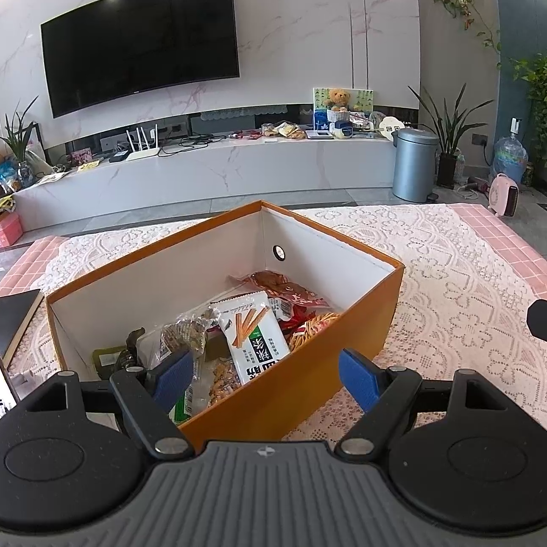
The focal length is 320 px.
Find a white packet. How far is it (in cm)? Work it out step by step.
Position in the image: (248, 324)
Edge pixels: (227, 344), (277, 324)
Span in the image = √((277 - 227)² + (344 - 324)²) = 54 px
Physical span ≈ 5.4 cm
Distance from the camera = focal length × physical span / span in the image = 320 × 5.4 / 54 = 32.0 cm
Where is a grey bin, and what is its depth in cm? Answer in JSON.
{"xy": [416, 146], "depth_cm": 142.1}
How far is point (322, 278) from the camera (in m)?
0.370
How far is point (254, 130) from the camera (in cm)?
180.1
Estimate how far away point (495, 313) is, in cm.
35.5
